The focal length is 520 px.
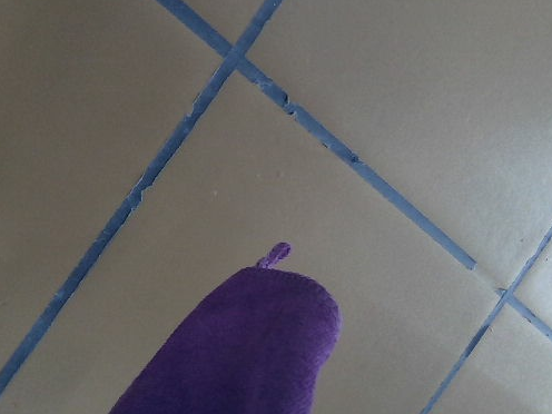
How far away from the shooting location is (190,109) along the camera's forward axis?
1.049 ft

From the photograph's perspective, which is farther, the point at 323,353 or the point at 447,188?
the point at 447,188

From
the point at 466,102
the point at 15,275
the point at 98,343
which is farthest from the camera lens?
the point at 466,102

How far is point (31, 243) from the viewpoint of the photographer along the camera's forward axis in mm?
299

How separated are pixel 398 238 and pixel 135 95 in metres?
0.256

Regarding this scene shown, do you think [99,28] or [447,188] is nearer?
[99,28]

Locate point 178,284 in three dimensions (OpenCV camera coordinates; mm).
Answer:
(-67, 53, 356)

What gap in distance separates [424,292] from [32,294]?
33.6 centimetres

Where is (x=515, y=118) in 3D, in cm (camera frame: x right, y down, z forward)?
(21.3, -7.9, 47.1)

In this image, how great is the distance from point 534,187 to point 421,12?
233 millimetres

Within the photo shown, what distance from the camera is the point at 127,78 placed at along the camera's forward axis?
29.4cm

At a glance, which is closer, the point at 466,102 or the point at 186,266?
the point at 186,266

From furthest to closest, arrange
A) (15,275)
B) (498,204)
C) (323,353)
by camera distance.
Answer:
(498,204)
(15,275)
(323,353)

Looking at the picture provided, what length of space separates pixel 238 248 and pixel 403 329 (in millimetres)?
205

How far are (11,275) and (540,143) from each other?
0.462 metres

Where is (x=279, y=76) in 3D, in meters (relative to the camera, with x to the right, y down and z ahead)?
(0.003, -0.087, 0.342)

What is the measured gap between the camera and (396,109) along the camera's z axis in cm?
40.1

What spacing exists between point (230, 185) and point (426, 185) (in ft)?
0.599

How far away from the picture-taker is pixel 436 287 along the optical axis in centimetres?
49.5

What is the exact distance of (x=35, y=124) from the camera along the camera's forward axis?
0.278 metres

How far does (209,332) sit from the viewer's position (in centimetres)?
18.0

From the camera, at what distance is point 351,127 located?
38.5 cm

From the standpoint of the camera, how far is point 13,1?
0.254 metres
